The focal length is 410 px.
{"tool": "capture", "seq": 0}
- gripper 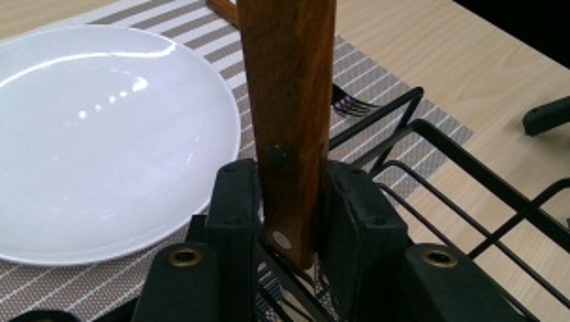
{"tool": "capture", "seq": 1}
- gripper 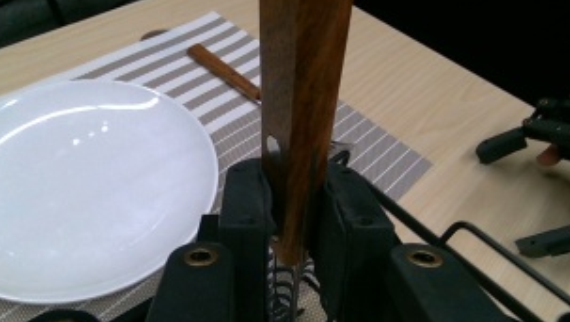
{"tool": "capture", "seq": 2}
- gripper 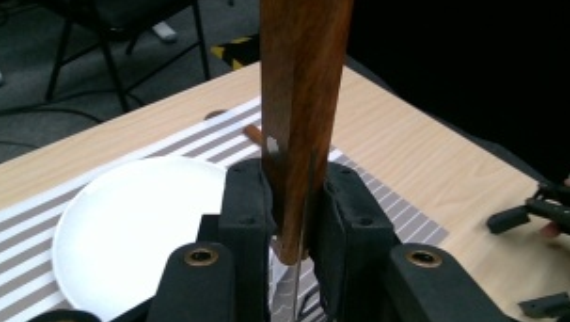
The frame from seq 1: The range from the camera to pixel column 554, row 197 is 377 mm.
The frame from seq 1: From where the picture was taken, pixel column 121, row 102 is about 345 mm away.
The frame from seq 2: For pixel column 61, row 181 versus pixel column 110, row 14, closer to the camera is pixel column 61, row 181.
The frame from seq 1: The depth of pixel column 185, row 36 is 443 mm.
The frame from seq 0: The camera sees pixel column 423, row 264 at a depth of 69 mm.
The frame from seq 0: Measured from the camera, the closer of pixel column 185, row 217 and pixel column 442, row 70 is pixel column 185, row 217.
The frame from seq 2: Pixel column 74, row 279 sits 330 mm from the camera.
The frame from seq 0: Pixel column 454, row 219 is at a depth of 293 mm.
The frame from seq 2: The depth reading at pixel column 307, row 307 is 356 mm.
